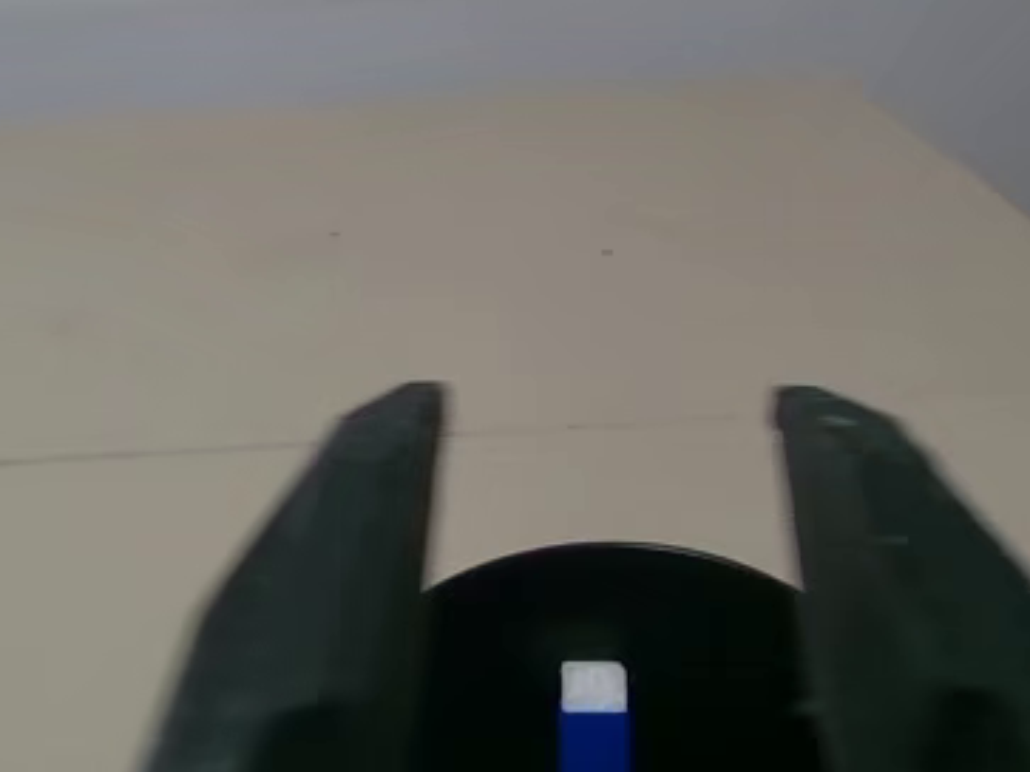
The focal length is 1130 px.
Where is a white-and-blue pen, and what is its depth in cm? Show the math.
Position in the image: (588, 742)
Endpoints: (560, 757), (631, 757)
Apparent span = 631 - 560 = 71 px
True span ≈ 1.2 cm
Depth = focal length · true span / apparent span = 1130 · 1.2 / 71 = 19.1 cm
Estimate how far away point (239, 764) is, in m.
0.076
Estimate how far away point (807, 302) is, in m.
0.581
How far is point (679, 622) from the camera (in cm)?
20.3
